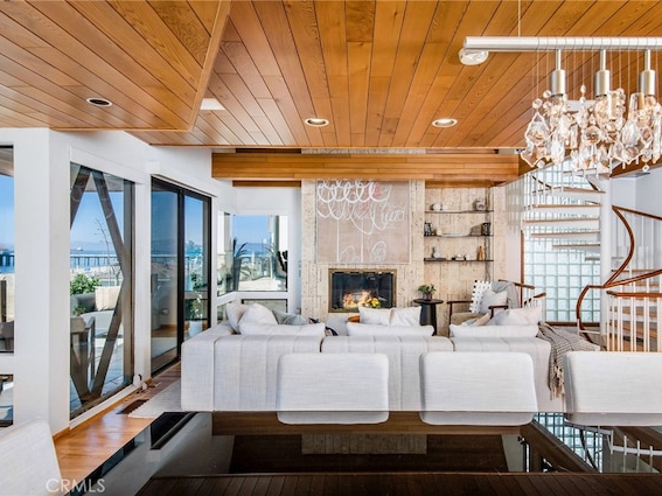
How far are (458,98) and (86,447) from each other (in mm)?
3483

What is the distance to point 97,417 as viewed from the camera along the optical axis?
137 inches

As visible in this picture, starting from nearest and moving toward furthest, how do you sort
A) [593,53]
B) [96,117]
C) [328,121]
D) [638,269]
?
[593,53]
[96,117]
[328,121]
[638,269]

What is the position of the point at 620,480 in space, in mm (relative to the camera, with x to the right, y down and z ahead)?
(779, 625, 1110)

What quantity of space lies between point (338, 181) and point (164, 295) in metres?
3.27

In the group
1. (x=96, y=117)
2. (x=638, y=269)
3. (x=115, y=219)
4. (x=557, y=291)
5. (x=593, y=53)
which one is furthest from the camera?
(x=557, y=291)

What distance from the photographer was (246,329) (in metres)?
3.43

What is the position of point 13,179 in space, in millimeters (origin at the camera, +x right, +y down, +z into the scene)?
(-2288, -497, 3067)

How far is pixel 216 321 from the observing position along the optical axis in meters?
6.30

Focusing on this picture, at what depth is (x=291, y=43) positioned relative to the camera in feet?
6.70

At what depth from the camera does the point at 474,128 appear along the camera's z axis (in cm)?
345

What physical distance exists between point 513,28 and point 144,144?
12.0 ft

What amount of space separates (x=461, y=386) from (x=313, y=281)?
506 cm

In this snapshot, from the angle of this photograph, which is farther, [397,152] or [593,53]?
[397,152]

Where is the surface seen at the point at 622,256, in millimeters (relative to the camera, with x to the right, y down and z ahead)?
(4341, 121, 6131)

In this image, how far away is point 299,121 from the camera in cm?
333

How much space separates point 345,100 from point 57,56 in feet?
5.24

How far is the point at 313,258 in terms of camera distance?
6801 mm

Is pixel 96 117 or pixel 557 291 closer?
pixel 96 117

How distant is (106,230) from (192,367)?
156cm

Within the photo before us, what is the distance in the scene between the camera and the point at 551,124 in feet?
7.24

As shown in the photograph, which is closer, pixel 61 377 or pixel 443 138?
pixel 61 377

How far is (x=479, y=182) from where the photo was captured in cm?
679
